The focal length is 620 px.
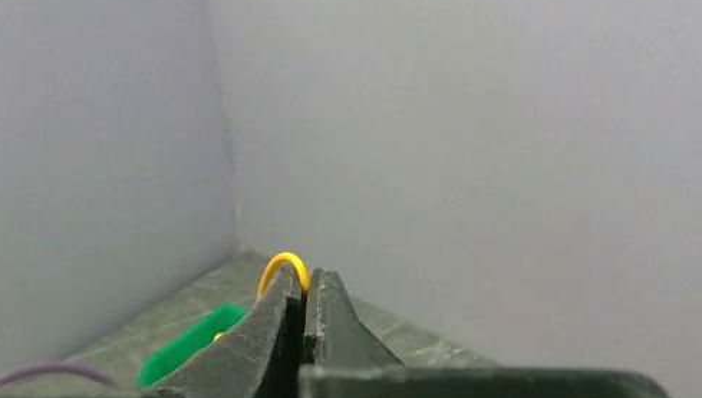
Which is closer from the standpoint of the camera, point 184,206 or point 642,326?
point 642,326

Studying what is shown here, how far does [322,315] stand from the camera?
4.27 inches

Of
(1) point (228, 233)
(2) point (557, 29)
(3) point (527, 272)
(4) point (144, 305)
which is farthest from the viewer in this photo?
(1) point (228, 233)

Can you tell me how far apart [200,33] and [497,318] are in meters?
0.608

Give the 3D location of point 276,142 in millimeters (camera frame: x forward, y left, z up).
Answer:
(987, 119, 89)

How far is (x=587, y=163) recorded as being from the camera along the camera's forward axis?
665 mm

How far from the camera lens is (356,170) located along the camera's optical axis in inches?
35.15

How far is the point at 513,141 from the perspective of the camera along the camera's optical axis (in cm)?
71.3

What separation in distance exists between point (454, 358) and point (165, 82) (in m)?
0.582

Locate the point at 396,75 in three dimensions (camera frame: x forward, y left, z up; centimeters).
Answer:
(78.3, -5.7, 15.4)

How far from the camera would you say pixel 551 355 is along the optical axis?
79.3 cm

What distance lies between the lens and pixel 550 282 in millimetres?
753

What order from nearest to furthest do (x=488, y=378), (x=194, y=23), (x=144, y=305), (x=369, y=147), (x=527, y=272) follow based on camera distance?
1. (x=488, y=378)
2. (x=527, y=272)
3. (x=369, y=147)
4. (x=194, y=23)
5. (x=144, y=305)

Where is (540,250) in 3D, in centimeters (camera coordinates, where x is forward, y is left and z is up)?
(74.6, -22.5, -6.2)

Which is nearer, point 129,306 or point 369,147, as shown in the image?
point 369,147

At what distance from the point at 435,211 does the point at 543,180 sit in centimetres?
16.5

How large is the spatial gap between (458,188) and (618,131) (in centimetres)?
21.4

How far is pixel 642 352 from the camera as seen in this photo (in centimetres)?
70.8

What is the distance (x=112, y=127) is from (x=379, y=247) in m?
0.423

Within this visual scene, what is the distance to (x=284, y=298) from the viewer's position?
0.119 metres

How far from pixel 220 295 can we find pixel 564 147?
59.7cm

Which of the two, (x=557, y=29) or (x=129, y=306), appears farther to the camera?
(x=129, y=306)

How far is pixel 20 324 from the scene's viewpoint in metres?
0.846
